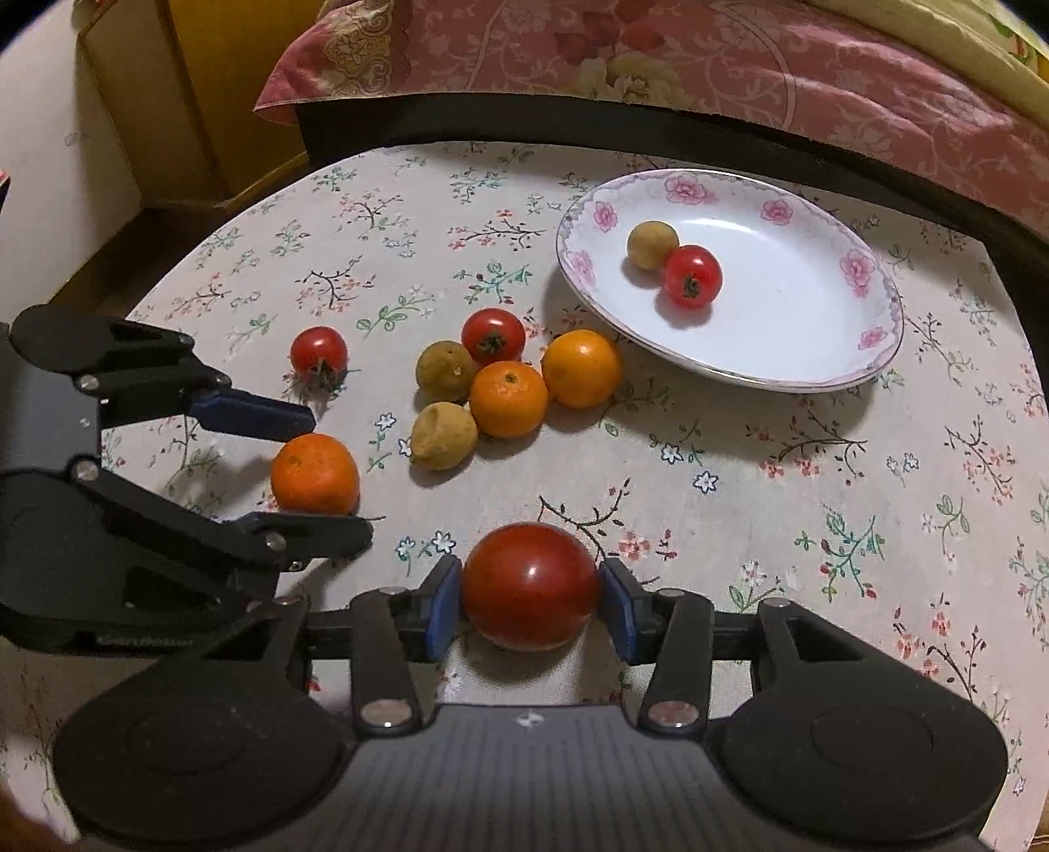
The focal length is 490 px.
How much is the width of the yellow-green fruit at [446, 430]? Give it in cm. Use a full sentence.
The physical width of the yellow-green fruit at [446, 430] comes out to 2.5 centimetres.

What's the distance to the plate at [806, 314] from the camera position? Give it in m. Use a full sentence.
Along the camera's viewing axis, the plate at [806, 314] is 0.220 metres out.

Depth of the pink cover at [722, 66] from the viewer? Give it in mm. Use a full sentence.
Measured from the camera, the pink cover at [722, 66] is 232 millimetres away.

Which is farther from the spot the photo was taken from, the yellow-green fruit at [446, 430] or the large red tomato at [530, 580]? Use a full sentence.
Of the yellow-green fruit at [446, 430] and the large red tomato at [530, 580], the camera is farther from the yellow-green fruit.

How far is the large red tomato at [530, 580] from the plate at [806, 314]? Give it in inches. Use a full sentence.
In the real scene, the large red tomato at [530, 580] and the plate at [806, 314] are separated by 8.1 inches, point to point.

